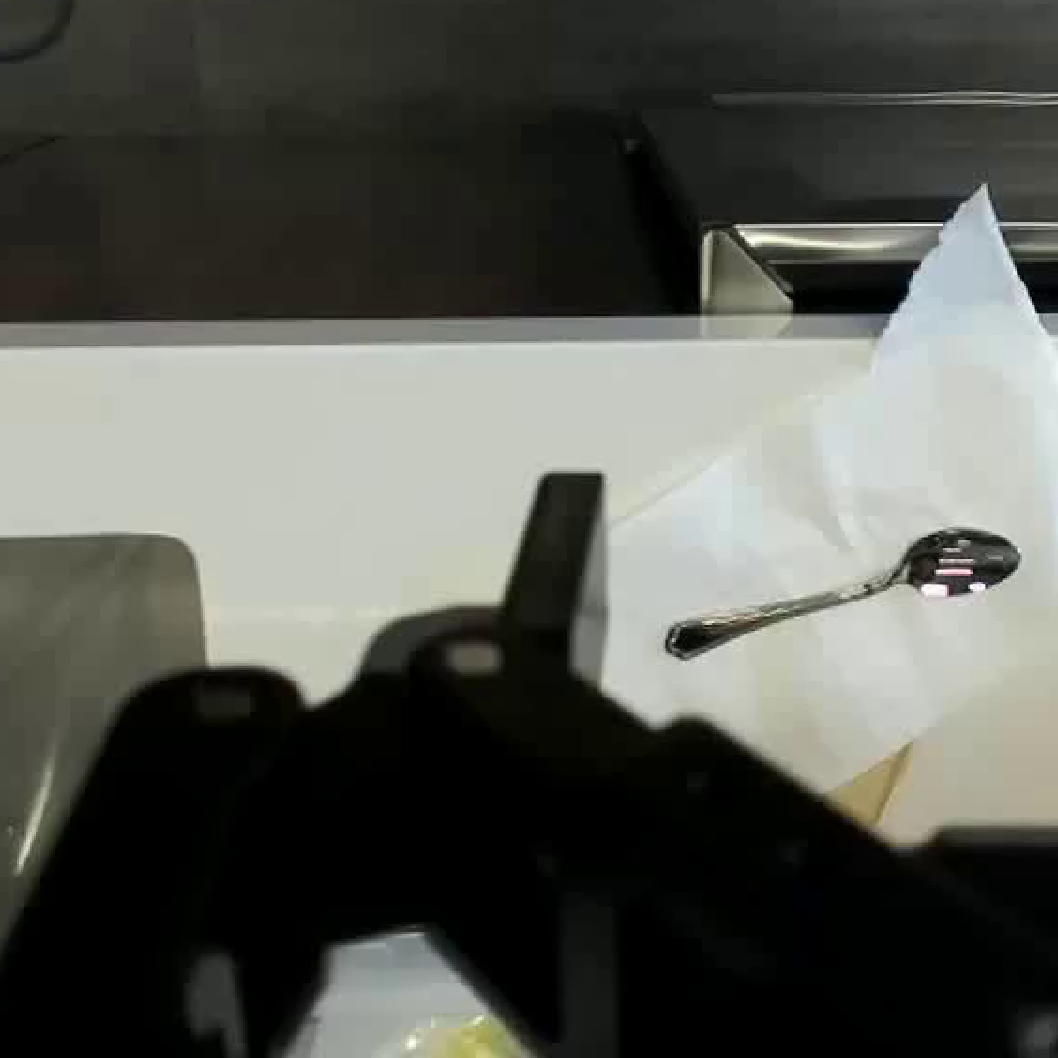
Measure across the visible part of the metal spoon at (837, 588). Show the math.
True size ≈ 16.7 cm
Edge pixels: (670, 627), (1015, 548)
Size in the image = √((1015 - 670)² + (627 - 548)²) = 354 px
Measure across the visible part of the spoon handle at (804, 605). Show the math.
True size ≈ 11.5 cm
Edge pixels: (665, 645), (898, 579)
Size in the image = √((898 - 665)² + (645 - 579)²) = 242 px
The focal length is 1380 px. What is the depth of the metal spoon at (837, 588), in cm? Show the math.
Distance = focal length × true size / size in the image = 1380 × 16.7 / 354 = 65.1 cm
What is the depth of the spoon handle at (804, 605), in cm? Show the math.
Distance = focal length × true size / size in the image = 1380 × 11.5 / 242 = 65.6 cm
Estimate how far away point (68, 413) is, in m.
0.592
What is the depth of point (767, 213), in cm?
64.2
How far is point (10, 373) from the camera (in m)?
0.585
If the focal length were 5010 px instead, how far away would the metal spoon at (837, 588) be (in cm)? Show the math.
Distance = focal length × true size / size in the image = 5010 × 16.7 / 354 = 236.3 cm
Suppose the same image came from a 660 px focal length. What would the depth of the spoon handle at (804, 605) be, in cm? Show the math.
Distance = focal length × true size / size in the image = 660 × 11.5 / 242 = 31.4 cm
